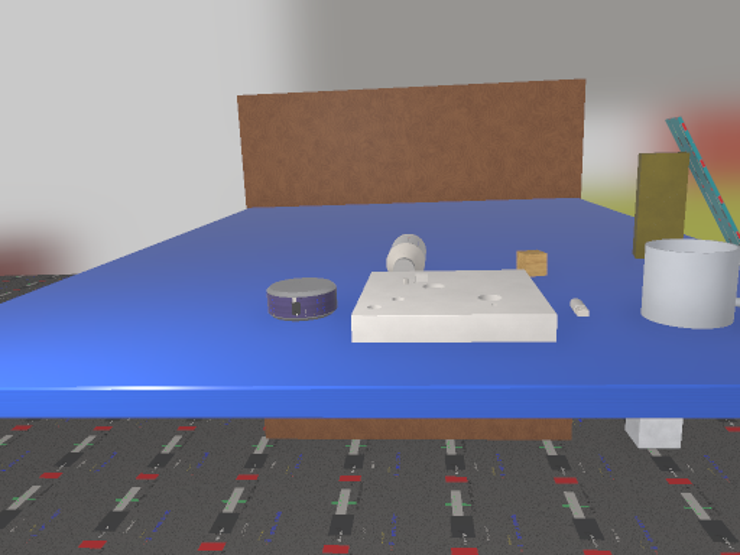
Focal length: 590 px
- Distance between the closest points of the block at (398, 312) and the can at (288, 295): 0.034 m
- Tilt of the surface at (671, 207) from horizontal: 90°
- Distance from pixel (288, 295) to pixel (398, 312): 0.146 m
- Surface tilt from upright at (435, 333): 0°
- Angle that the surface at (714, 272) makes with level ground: 90°
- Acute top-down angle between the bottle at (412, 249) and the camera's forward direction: 7°
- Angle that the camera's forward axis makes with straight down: 77°
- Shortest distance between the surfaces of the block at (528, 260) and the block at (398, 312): 0.080 m
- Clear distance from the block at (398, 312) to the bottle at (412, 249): 0.012 m
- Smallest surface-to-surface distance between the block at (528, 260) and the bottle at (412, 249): 0.137 m
